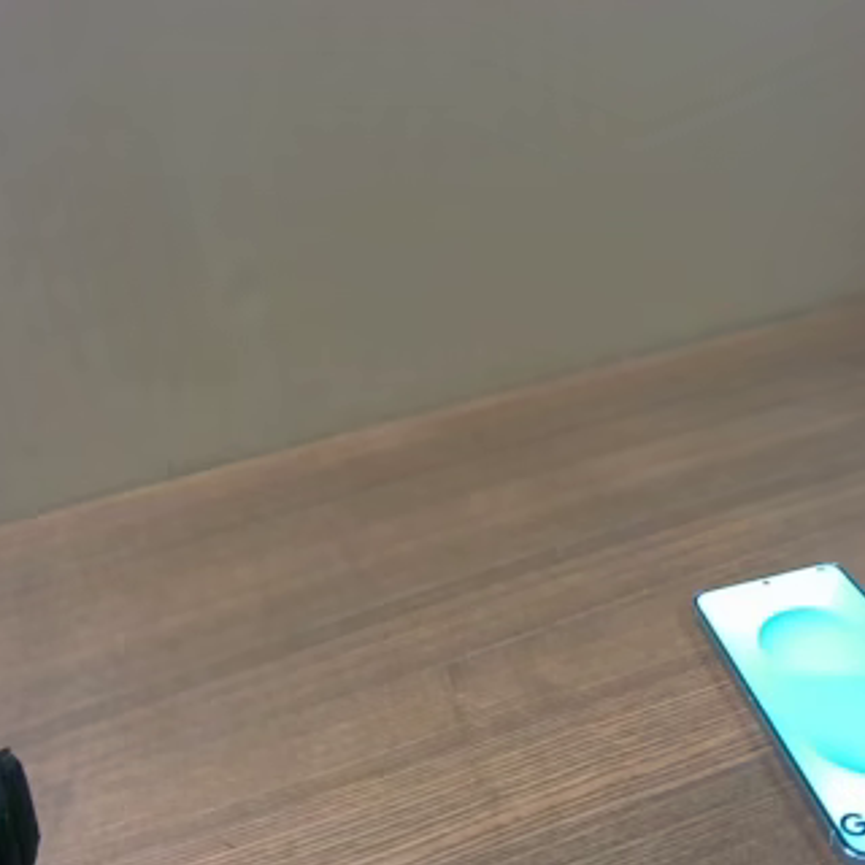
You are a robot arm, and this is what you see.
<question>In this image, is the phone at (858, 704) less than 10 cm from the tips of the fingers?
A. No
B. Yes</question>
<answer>A</answer>
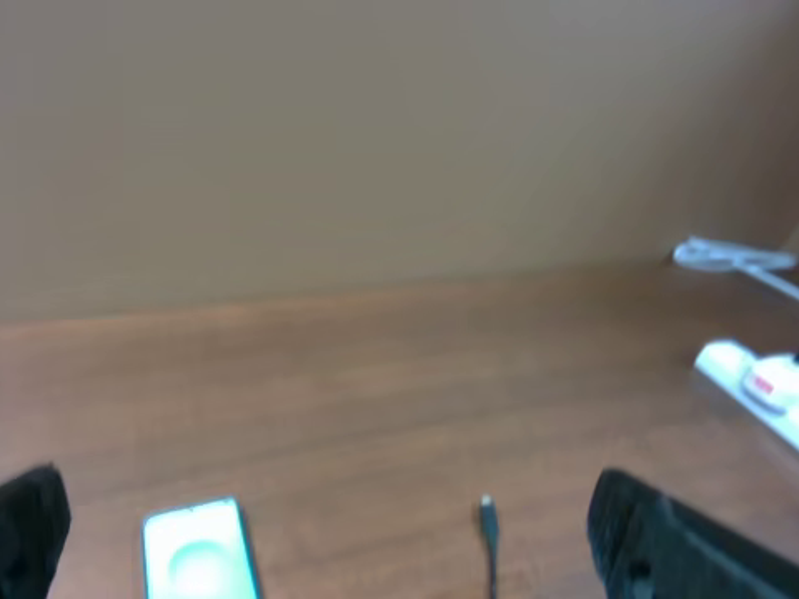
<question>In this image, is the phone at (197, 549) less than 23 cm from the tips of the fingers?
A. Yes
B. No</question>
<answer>B</answer>
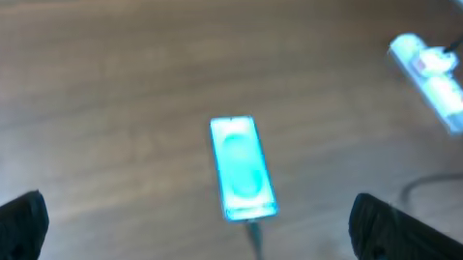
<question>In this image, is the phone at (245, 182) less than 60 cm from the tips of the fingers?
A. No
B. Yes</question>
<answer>B</answer>
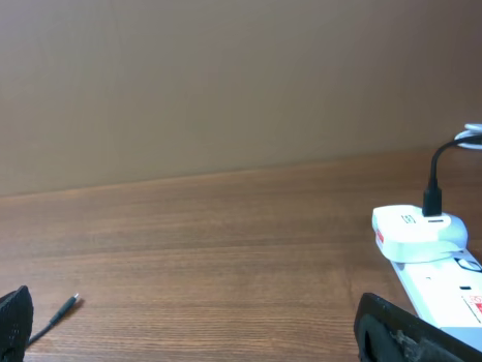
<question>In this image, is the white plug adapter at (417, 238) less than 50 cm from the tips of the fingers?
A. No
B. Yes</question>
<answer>B</answer>
